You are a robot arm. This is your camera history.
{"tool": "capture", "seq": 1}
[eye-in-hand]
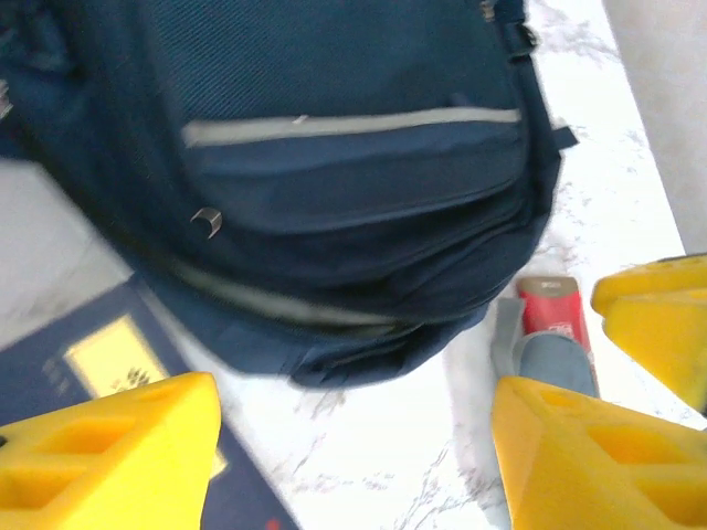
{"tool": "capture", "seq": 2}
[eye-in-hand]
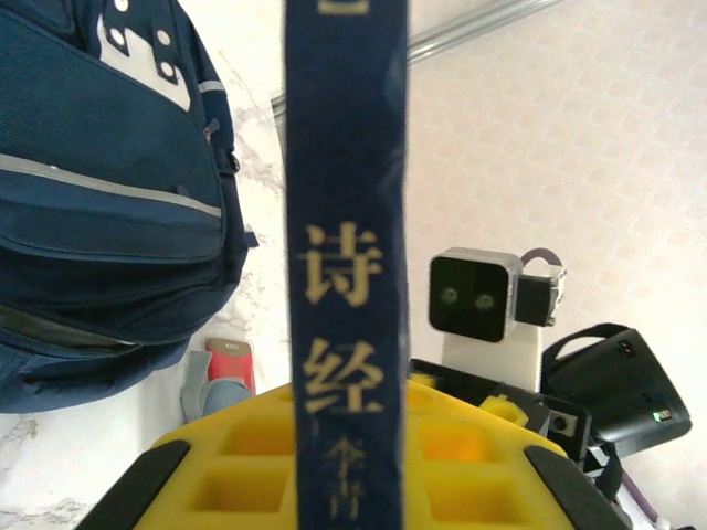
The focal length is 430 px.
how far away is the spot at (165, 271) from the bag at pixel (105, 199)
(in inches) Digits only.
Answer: 2.8
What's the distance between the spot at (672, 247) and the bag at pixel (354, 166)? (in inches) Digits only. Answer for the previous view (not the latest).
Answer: 19.6
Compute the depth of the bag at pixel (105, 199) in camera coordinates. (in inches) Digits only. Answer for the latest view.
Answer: 11.8
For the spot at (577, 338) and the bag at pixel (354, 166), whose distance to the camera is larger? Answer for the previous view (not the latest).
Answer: spot at (577, 338)
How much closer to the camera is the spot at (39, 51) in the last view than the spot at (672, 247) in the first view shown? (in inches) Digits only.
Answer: 9.7
